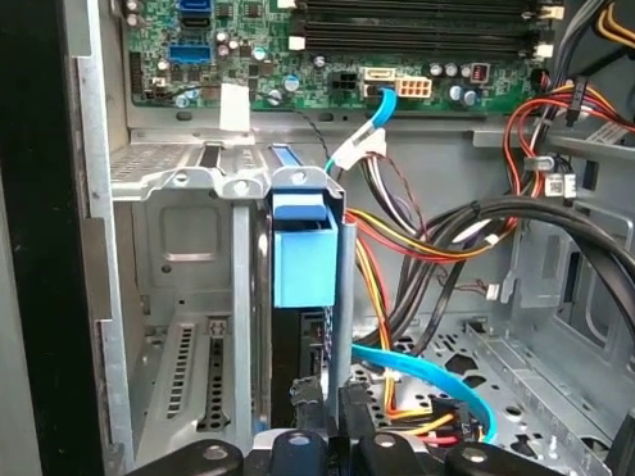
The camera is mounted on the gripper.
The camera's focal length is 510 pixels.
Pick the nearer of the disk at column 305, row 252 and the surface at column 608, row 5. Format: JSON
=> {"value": "disk at column 305, row 252"}
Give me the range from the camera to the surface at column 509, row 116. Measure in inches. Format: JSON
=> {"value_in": 13}
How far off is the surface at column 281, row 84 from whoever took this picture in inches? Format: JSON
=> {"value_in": 11}
